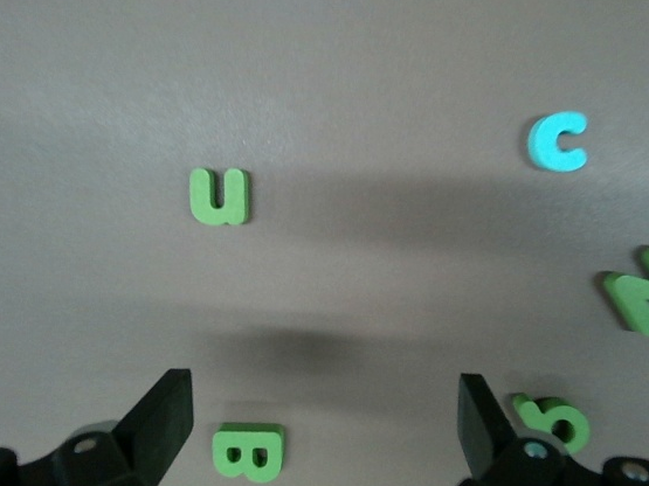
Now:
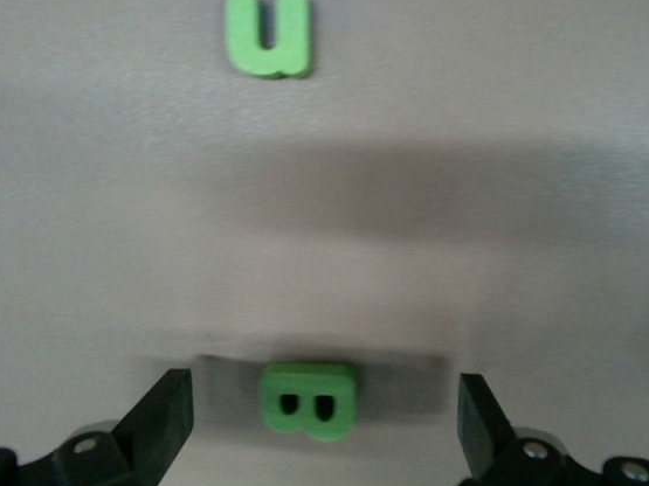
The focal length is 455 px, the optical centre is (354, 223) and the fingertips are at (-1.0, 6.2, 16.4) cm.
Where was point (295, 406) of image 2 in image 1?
[238, 456]
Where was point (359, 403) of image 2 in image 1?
[286, 453]
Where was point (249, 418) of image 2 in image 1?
[205, 465]
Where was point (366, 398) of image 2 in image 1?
[291, 450]
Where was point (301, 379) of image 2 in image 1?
[242, 435]
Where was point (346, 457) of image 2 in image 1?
out of view
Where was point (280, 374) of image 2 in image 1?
[226, 432]
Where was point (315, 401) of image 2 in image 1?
[253, 452]
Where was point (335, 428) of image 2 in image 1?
[268, 472]
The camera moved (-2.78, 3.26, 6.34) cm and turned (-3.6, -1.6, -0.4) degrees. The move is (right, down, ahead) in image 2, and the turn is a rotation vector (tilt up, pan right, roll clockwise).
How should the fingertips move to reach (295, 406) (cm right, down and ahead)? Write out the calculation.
Match in image 1: (238, 456)
Lens distortion: small
Without the rotation = (238, 456) rotated by (3.6, 1.6, 0.4) degrees = (253, 419)
Disparity in x = 253 - 295 = -42 px
Pixels from centre = 253 - 354 = -101 px
Depth = (focal length × move right - pixels from centre × move ahead) / disparity = (455 × (-2.78) - (-101) × 6.34) / (-42) = (-1264.9 - (-640.34)) / (-42) = -624.56 / (-42) = 14.9 cm
Right of the camera = (x - centre x) × depth / focal length = (295 - 354) × 14.9 / 455 = -1.9 cm
Down from the camera = (y - centre y) × depth / focal length = (406 - 223) × 14.9 / 455 = 6.0 cm
From the fingertips = (right, down, depth) - fingertips = (-1.9, 6.0, 14.9) - (-1.0, 6.2, 16.4) = (-0.9, -0.2, -1.5) cm
If I closed now, would that point be between the fingertips? yes
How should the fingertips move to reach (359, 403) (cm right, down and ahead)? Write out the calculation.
Match in image 1: (286, 453)
Lens distortion: small
Without the rotation = (286, 453) rotated by (3.6, 1.6, 0.4) degrees = (299, 417)
Disparity in x = 299 - 359 = -60 px
Pixels from centre = 299 - 354 = -55 px
Depth = (focal length × move right - pixels from centre × move ahead) / disparity = (455 × (-2.78) - (-55) × 6.34) / (-60) = (-1264.9 - (-348.7)) / (-60) = -916.2 / (-60) = 15.3 cm
Right of the camera = (x - centre x) × depth / focal length = (359 - 354) × 15.3 / 455 = 0.2 cm
Down from the camera = (y - centre y) × depth / focal length = (403 - 223) × 15.3 / 455 = 6.1 cm
From the fingertips = (right, down, depth) - fingertips = (0.2, 6.1, 15.3) - (-1.0, 6.2, 16.4) = (1.2, -0.1, -1.1) cm
If I closed now, would that point be between the fingertips? yes
